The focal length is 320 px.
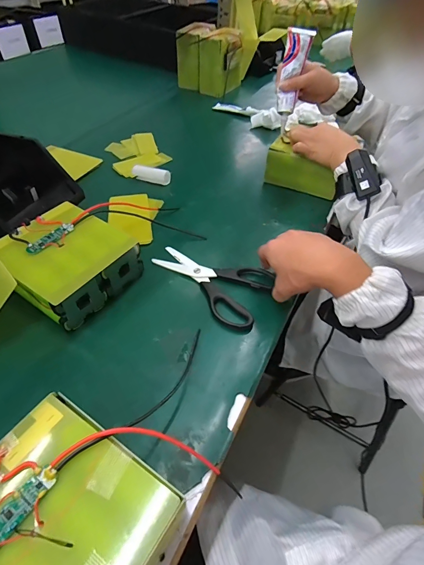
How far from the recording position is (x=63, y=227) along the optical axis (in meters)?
0.432

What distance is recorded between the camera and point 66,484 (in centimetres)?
23.8

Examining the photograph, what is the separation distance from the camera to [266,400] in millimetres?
1072

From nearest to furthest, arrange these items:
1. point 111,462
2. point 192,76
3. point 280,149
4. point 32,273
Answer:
1. point 111,462
2. point 32,273
3. point 280,149
4. point 192,76

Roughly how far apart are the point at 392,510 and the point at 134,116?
52.13 inches

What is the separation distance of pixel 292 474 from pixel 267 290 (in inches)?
30.77

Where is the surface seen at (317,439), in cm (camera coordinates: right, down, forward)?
(33.5, 49.8, 102.5)

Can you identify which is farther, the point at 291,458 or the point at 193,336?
the point at 291,458

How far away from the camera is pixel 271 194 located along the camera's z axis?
2.076 feet

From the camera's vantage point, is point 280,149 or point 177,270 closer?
point 177,270

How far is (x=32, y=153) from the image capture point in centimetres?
52.0

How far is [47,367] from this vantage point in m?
0.383

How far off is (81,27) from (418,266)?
4.543 ft

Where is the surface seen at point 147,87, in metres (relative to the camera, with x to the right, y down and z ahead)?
(-0.206, -0.619, 1.021)

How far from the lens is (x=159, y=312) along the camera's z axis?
437 mm

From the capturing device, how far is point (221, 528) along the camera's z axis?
1.229 ft

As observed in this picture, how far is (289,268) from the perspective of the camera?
374 mm

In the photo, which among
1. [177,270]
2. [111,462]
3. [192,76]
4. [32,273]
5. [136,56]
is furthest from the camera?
[136,56]

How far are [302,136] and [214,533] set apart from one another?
0.601 metres

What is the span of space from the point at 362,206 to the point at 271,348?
0.857 ft

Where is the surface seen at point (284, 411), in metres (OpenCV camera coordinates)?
(0.239, 0.424, 1.062)

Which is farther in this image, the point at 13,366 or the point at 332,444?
the point at 332,444

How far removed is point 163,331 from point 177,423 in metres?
0.119
